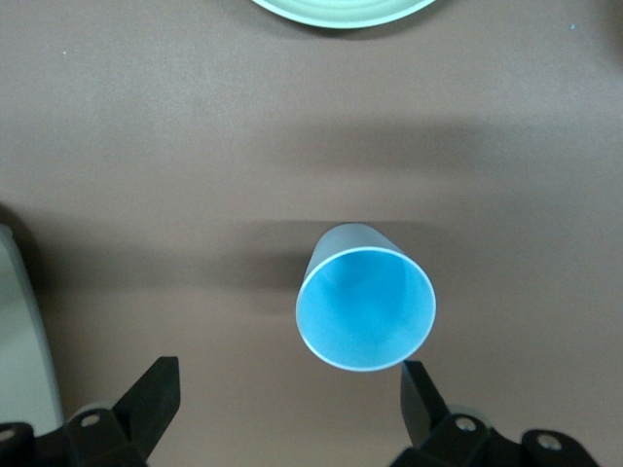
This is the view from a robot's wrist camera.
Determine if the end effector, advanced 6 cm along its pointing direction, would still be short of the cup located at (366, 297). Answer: yes
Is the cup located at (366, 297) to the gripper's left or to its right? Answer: right
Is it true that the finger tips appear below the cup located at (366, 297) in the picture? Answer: yes
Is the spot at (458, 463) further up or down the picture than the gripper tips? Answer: down
